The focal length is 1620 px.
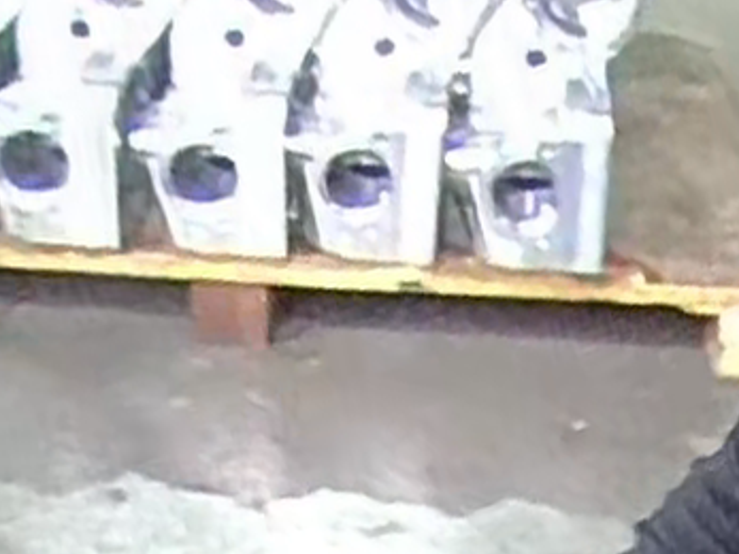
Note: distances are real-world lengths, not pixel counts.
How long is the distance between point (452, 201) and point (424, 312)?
149mm

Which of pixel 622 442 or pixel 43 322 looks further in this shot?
pixel 43 322

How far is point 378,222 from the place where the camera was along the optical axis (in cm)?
166.1

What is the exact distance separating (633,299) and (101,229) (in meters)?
0.57

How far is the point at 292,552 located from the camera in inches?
56.25

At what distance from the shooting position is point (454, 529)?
4.679 feet

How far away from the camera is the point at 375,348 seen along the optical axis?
1.69 m

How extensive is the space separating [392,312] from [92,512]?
1.329 ft

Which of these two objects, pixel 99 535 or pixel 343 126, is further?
pixel 343 126

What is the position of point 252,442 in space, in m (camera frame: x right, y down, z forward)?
(-0.113, 0.162, 1.600)

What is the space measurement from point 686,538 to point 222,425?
124.8cm

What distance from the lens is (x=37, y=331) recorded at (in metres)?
1.73

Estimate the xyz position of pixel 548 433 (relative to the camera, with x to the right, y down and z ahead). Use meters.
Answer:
(0.173, 0.152, 1.559)

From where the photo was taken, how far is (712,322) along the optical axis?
1670mm

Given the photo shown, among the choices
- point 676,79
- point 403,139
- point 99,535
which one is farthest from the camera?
point 676,79

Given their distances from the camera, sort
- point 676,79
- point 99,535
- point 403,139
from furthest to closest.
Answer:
point 676,79
point 403,139
point 99,535

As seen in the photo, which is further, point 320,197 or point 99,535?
point 320,197

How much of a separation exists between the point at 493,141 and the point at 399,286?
193mm

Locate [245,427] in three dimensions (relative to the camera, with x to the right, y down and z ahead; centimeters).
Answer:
(-12.1, 15.0, 162.7)

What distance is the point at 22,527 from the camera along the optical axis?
1442 millimetres

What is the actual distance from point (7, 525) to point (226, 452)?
0.22 metres

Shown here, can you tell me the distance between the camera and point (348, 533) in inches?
56.70

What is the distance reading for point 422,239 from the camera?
5.518ft
